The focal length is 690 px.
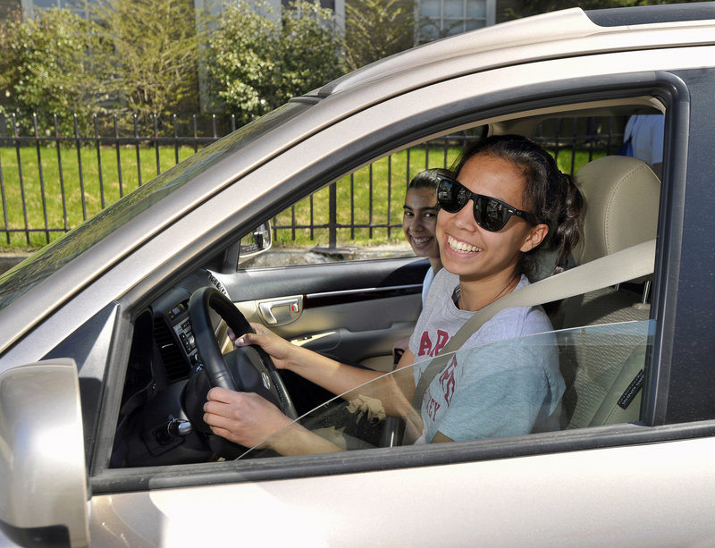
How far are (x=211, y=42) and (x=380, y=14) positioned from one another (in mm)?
2620

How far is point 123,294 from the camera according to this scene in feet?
3.67

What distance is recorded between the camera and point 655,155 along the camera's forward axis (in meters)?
2.47

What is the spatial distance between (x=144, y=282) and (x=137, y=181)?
24.0ft

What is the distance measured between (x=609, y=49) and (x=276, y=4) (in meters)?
10.6

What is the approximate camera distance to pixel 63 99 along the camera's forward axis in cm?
1020

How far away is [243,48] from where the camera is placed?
33.7 feet

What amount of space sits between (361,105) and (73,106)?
10.3 meters

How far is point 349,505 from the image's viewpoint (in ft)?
3.60

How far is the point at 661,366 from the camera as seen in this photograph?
3.80 feet

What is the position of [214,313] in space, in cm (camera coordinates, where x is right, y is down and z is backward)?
(-46, 13, -225)

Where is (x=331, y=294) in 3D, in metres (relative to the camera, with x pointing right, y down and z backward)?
(-0.12, 0.10, -3.22)

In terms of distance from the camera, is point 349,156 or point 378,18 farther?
point 378,18

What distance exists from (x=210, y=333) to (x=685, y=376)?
3.42 feet

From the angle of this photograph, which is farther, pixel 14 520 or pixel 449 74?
pixel 449 74

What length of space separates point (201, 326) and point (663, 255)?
1070mm

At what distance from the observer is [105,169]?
8617mm

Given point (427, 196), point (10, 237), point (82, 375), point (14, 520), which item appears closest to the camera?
point (14, 520)

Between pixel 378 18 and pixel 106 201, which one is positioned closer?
pixel 106 201

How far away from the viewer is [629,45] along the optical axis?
1.18 metres

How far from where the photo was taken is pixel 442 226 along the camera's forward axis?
171 cm

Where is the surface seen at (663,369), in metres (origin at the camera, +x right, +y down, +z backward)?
(0.51, 0.16, -1.16)

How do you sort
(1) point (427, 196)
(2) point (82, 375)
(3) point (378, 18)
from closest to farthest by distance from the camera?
1. (2) point (82, 375)
2. (1) point (427, 196)
3. (3) point (378, 18)
